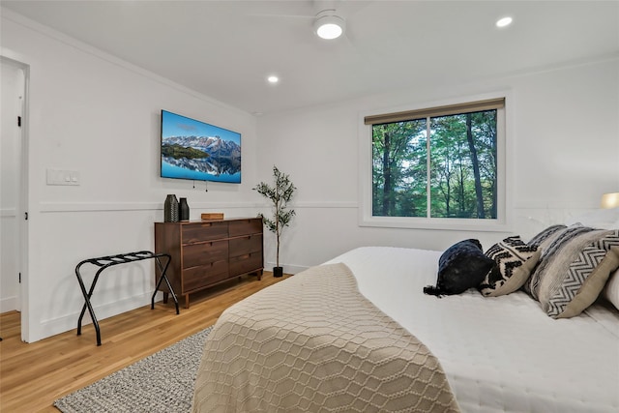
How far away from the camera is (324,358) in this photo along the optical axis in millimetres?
869

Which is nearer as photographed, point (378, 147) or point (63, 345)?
point (63, 345)

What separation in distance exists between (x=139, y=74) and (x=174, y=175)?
105cm

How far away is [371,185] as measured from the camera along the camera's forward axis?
3.74 meters

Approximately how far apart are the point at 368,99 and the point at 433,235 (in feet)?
6.22

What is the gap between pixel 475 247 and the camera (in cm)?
159

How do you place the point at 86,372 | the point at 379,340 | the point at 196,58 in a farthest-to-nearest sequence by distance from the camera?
the point at 196,58 > the point at 86,372 > the point at 379,340

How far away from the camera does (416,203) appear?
11.5ft

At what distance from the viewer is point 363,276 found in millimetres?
1605

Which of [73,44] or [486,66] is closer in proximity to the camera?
[73,44]

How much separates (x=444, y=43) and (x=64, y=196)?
342 centimetres

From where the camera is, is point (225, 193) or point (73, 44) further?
point (225, 193)

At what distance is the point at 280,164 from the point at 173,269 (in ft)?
6.93

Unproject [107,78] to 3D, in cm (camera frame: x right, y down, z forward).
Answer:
(-187, -118, 262)

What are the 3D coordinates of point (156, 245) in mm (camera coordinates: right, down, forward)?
(-1618, 408, 2979)

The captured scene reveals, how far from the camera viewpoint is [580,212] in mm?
2670

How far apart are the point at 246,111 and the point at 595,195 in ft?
13.7

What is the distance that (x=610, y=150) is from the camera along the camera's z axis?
8.55ft

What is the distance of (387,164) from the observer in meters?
3.70

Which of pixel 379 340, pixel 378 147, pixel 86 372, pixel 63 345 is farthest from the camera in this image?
pixel 378 147

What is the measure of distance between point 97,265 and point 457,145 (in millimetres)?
3854

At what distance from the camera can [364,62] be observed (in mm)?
2760

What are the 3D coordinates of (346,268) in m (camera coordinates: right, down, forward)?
(0.23, 0.38, 1.74)
